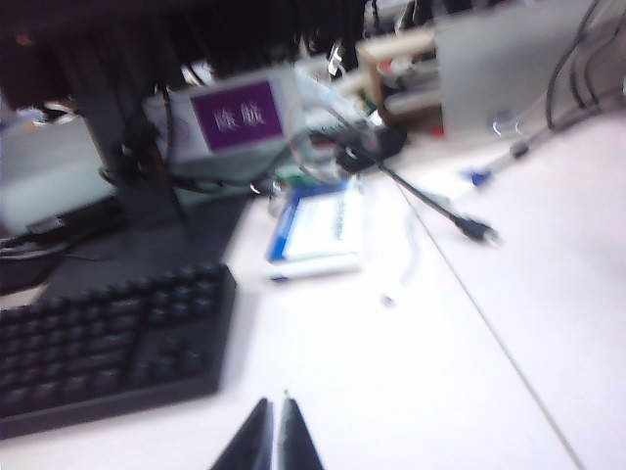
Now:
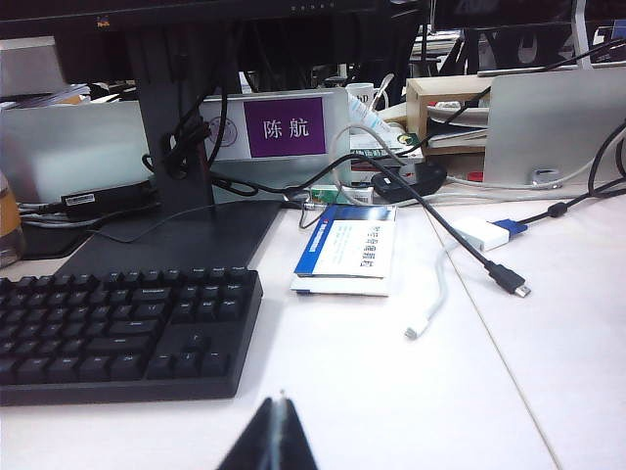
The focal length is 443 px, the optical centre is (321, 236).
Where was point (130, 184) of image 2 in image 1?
[95, 202]
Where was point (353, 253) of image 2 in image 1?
[323, 231]
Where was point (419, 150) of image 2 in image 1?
[376, 114]
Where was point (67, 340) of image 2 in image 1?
[46, 365]
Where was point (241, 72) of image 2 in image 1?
[185, 67]
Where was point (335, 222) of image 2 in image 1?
[303, 204]
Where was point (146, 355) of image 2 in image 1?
[124, 367]
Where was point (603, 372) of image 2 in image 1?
[575, 303]
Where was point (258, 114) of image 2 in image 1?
[208, 107]
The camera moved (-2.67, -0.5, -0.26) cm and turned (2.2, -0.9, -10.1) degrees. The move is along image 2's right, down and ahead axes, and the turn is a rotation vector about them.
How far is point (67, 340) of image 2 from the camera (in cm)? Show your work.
In image 1: (46, 365)
Lens distortion: small
Without the rotation = (46, 365) rotated by (-2.2, 0.9, 10.1) degrees = (33, 332)
Parallax in x = 33 - 67 = -34 px
Pixels from centre = 33 - 321 = -288 px
Depth = (focal length × move right - pixels from centre × move ahead) / parallax = (443 × (-2.67) - (-288) × (-0.26)) / (-34) = (-1182.81 - 74.88) / (-34) = -1257.69 / (-34) = 37.0 cm
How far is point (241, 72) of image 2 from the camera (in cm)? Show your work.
In image 1: (185, 67)
Lens distortion: small
Without the rotation = (185, 67) rotated by (-2.2, 0.9, 10.1) degrees = (224, 67)
Parallax in x = 224 - 241 = -17 px
Pixels from centre = 224 - 321 = -97 px
Depth = (focal length × move right - pixels from centre × move ahead) / parallax = (443 × (-2.67) - (-97) × (-0.26)) / (-17) = (-1182.81 - 25.22) / (-17) = -1208.03 / (-17) = 71.1 cm
